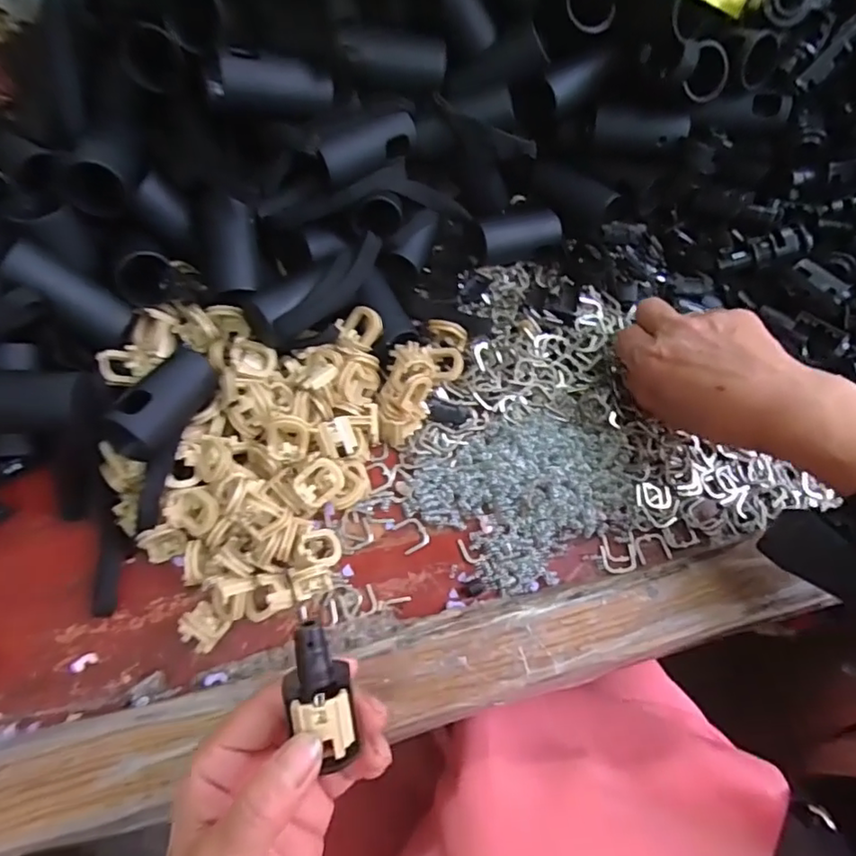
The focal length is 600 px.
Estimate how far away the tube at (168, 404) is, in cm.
31.4
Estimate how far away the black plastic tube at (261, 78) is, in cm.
32.1
